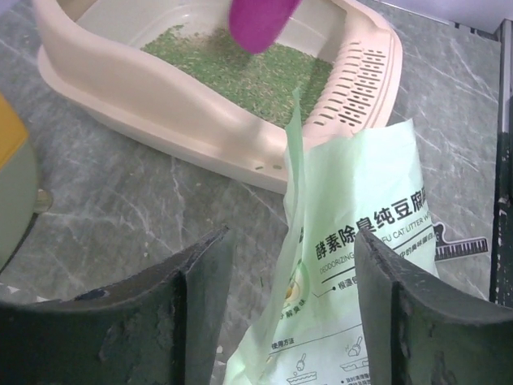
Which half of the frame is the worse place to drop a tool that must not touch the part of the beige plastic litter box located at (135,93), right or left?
left
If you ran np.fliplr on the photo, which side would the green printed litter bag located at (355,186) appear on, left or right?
left
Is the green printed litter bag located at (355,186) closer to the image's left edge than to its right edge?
no
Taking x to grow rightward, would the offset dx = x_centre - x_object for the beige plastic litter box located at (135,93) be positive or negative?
positive
